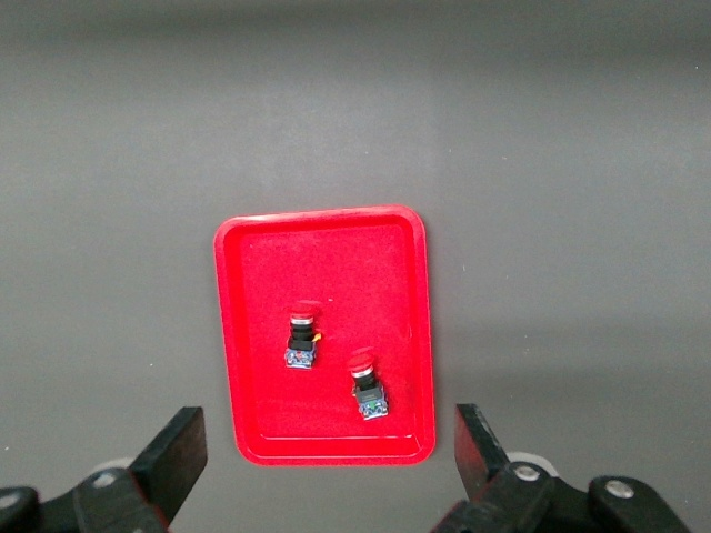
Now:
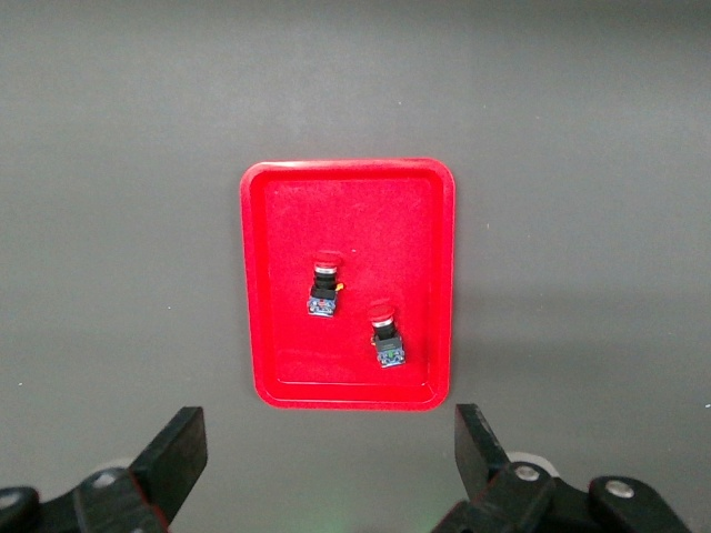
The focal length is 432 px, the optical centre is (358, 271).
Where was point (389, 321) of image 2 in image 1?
[368, 371]
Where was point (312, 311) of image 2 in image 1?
[290, 363]
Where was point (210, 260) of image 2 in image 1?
[189, 315]
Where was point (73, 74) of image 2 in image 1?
[59, 145]
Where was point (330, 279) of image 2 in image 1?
[307, 330]
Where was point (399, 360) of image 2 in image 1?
[381, 411]
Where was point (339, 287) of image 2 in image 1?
[317, 337]
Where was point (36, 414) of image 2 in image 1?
[19, 480]
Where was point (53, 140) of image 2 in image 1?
[41, 206]
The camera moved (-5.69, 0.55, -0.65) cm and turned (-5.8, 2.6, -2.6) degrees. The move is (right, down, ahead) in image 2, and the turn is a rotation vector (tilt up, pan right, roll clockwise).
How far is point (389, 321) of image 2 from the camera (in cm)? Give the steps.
Match in image 1: (368, 371)
Lens distortion: small
With the camera's turn undone = (368, 371) rotated by (5.8, -2.6, 2.6) degrees = (345, 326)
Disparity in x = 345 - 389 = -44 px
Pixels from centre = 345 - 358 = -13 px
Depth = (focal length × move right - pixels from centre × move ahead) / disparity = (432 × (-5.69) - (-13) × (-0.65)) / (-44) = (-2458.08 - 8.45) / (-44) = -2466.53 / (-44) = 56.1 cm
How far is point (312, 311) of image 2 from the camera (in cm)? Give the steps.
Match in image 1: (290, 363)
Lens distortion: small
With the camera's turn undone = (290, 363) rotated by (5.8, -2.6, 2.6) degrees = (268, 315)
Disparity in x = 268 - 312 = -44 px
Pixels from centre = 268 - 358 = -90 px
Depth = (focal length × move right - pixels from centre × move ahead) / disparity = (432 × (-5.69) - (-90) × (-0.65)) / (-44) = (-2458.08 - 58.5) / (-44) = -2516.58 / (-44) = 57.2 cm
